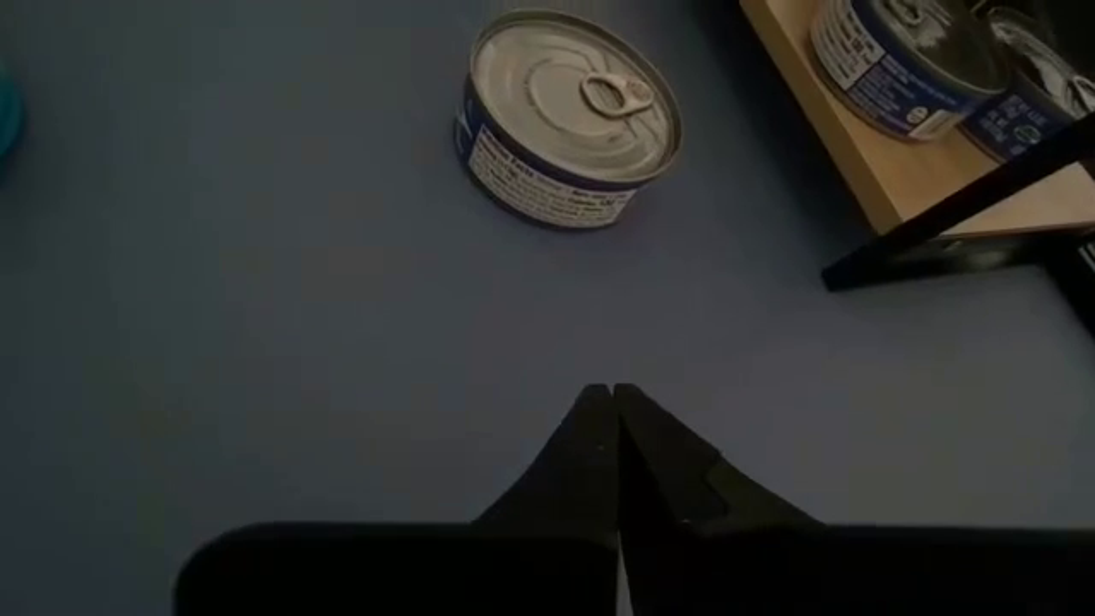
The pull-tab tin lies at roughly 201 mm from the camera.
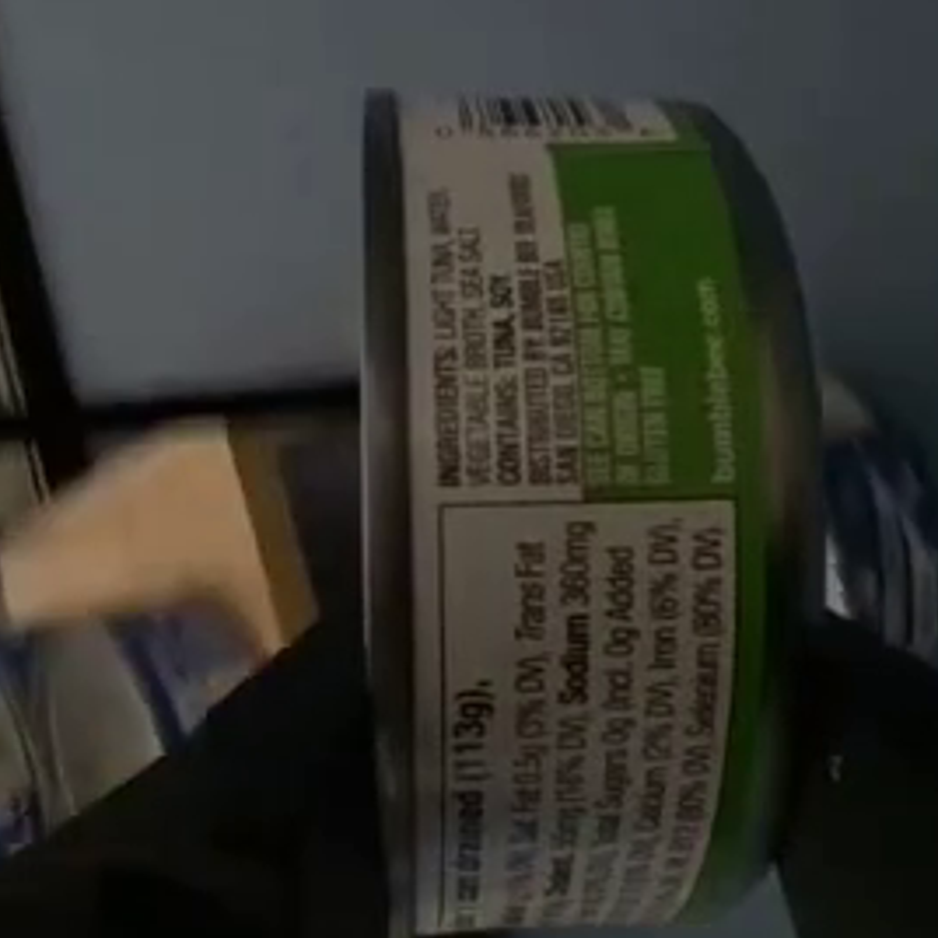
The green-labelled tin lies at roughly 82 mm from the camera.
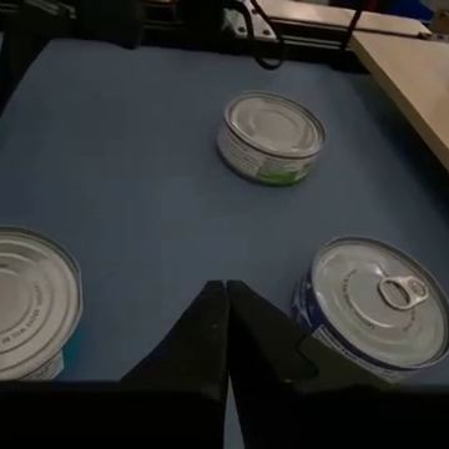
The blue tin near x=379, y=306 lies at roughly 230 mm from the camera.
